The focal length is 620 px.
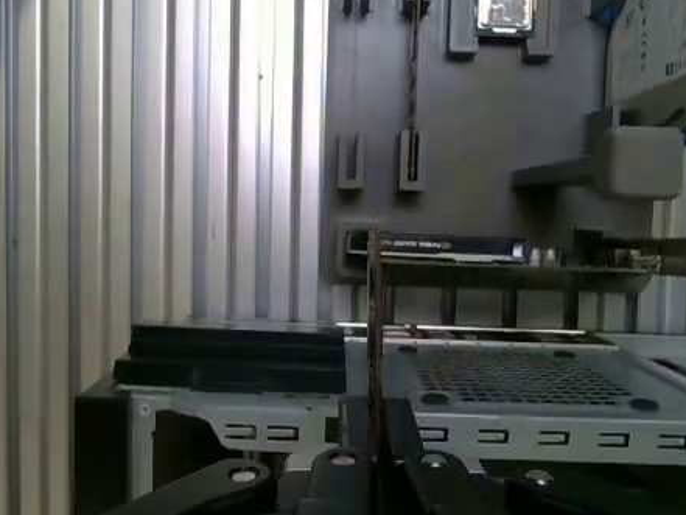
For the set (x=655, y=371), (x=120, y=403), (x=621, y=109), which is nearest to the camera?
(x=120, y=403)

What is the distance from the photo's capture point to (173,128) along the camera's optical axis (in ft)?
1.233

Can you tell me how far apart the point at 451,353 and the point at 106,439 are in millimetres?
173

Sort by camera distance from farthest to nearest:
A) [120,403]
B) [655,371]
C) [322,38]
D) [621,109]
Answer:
[322,38] > [621,109] > [655,371] > [120,403]

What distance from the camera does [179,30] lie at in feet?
1.221

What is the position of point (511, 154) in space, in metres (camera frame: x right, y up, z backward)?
(0.102, 0.063, -0.376)

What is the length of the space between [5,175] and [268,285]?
177 millimetres

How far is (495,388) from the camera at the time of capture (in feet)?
0.847

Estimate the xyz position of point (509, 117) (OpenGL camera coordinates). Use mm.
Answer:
(101, 85, -374)

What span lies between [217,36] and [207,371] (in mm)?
227

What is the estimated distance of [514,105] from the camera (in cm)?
37.4

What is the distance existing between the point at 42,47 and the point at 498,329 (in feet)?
1.085

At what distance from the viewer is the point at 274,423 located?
0.219 metres

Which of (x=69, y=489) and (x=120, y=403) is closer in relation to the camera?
(x=120, y=403)

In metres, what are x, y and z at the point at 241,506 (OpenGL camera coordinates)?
(-0.017, -0.042, -0.102)

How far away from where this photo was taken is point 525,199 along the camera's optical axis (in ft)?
1.242

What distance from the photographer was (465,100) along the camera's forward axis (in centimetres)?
37.3

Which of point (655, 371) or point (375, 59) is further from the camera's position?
point (375, 59)

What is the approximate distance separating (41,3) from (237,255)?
19.6cm

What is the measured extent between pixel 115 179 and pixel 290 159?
109 millimetres

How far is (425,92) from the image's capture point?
372 millimetres

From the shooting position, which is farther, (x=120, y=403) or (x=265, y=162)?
(x=265, y=162)

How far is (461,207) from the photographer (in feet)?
1.238
